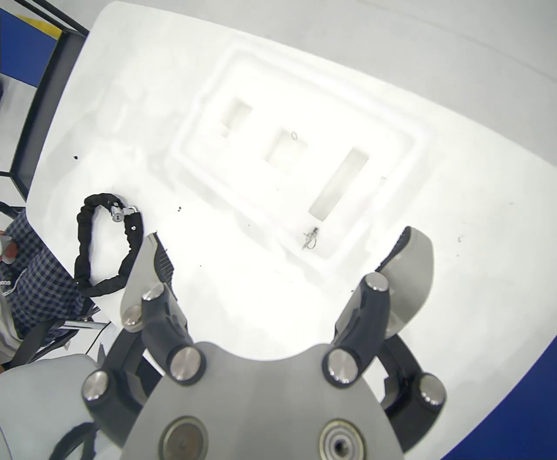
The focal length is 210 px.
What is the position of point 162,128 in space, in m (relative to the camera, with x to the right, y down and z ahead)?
(-0.204, -0.168, 0.375)

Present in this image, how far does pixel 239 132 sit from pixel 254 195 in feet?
0.311

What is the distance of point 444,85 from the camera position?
0.755 meters

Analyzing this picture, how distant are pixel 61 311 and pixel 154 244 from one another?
826mm

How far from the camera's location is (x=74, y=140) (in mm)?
451

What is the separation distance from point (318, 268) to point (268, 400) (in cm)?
25.2

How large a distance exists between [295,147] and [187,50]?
0.943ft

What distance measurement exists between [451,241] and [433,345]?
0.442 ft

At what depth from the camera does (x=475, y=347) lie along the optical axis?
0.233 metres

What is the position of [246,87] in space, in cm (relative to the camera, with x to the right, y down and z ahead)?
(-4.0, -19.0, 29.4)

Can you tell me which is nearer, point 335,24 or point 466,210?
point 466,210

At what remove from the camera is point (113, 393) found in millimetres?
61

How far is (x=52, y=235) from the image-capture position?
1.553ft

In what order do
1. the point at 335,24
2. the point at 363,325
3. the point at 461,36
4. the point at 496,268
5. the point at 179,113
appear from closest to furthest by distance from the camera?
the point at 363,325
the point at 496,268
the point at 179,113
the point at 461,36
the point at 335,24

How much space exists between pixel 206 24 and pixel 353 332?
0.490 m

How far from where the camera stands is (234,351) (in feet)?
1.090

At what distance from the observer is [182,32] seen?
359mm

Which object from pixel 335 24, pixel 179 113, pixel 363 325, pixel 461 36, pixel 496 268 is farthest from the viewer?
pixel 335 24

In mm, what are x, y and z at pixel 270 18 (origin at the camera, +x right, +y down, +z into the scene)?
(-13, -1033, 1010)

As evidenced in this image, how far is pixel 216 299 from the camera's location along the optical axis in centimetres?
34.3

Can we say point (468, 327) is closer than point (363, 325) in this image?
No

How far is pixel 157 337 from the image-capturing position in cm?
6.8

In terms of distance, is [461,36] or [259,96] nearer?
[259,96]
